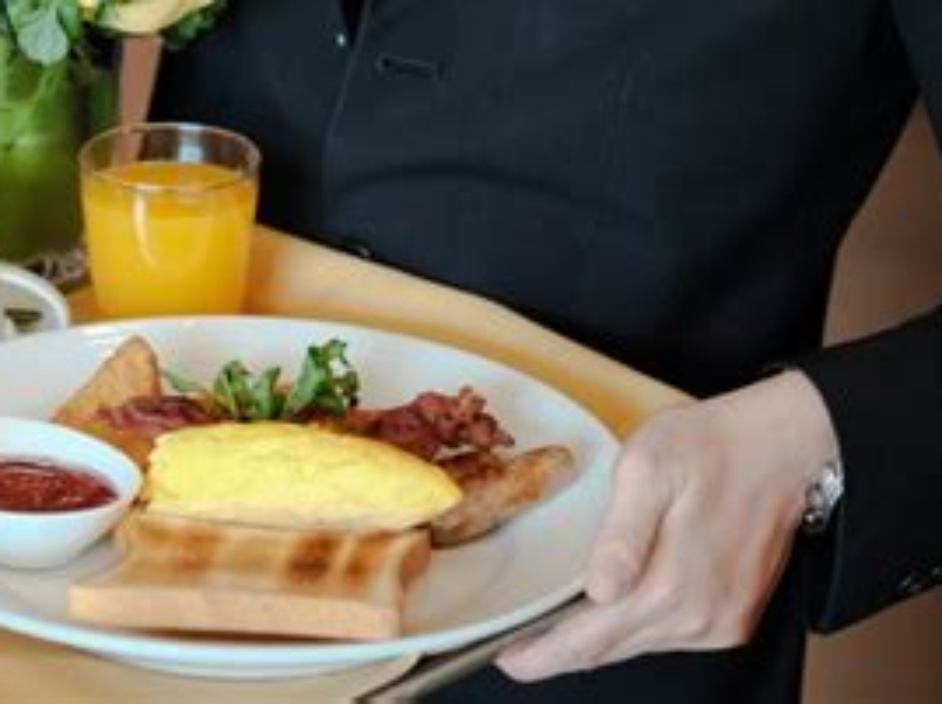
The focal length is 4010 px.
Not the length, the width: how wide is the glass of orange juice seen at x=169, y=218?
~0.07 m
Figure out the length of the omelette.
~0.11 m
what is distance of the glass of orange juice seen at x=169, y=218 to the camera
~1.68 m
